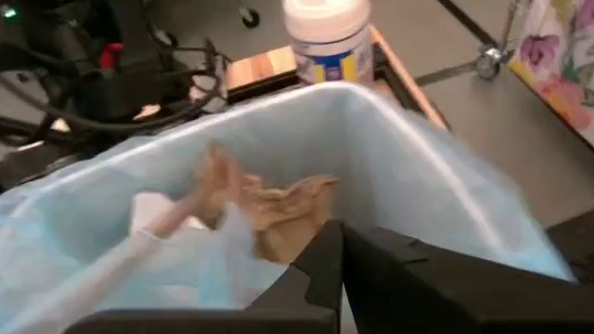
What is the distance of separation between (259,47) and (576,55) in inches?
65.17

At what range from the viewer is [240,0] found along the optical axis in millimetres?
2691

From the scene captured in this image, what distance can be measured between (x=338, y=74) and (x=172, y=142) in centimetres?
28.9

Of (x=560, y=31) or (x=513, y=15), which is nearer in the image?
(x=560, y=31)

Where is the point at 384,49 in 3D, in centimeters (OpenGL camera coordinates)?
(16.7, 22.5, -67.9)

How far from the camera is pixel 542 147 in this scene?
55.45 inches

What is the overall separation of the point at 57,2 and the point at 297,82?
1.349ft

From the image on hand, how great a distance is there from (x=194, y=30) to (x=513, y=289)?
9.164ft

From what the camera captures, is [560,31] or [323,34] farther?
[560,31]

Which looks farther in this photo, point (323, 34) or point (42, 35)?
point (323, 34)

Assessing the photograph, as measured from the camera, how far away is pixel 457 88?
1.712 m

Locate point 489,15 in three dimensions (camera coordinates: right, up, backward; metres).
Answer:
(1.109, 0.867, -2.012)

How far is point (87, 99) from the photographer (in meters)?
0.325

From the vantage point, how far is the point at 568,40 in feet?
3.773

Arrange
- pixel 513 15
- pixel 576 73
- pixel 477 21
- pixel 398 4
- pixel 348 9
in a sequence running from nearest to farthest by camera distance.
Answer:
1. pixel 348 9
2. pixel 576 73
3. pixel 513 15
4. pixel 477 21
5. pixel 398 4

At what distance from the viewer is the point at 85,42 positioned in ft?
1.117

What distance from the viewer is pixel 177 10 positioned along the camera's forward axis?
2796 millimetres

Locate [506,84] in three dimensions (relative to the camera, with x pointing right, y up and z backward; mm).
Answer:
(996, 393, -1662)

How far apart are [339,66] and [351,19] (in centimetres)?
5.8

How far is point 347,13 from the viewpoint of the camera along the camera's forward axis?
412 mm

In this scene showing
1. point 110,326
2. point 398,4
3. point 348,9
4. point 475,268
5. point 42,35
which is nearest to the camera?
point 110,326

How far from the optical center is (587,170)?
1.307 metres

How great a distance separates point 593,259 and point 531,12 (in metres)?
1.032
